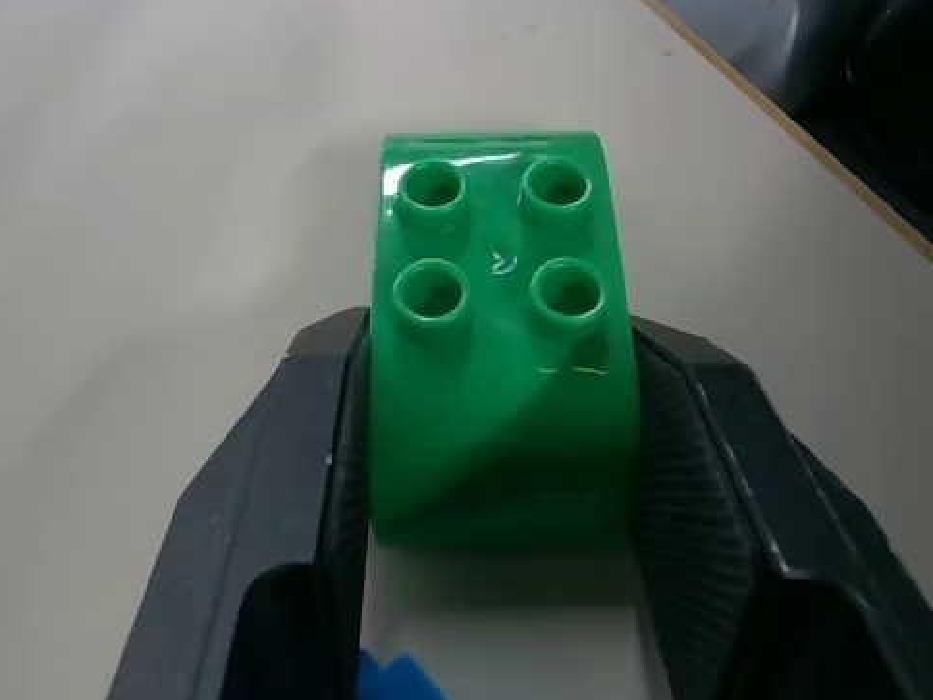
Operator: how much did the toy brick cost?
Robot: i can't tell its price from a photo.
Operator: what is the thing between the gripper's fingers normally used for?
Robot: building things as a toy
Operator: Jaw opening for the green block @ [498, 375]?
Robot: around 0.029 metres
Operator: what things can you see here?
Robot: a green toy brick between two dark gripper fingers, a pale tabletop, a bit of something blue at the bottom, and some dark shiny stuff past the table edge.
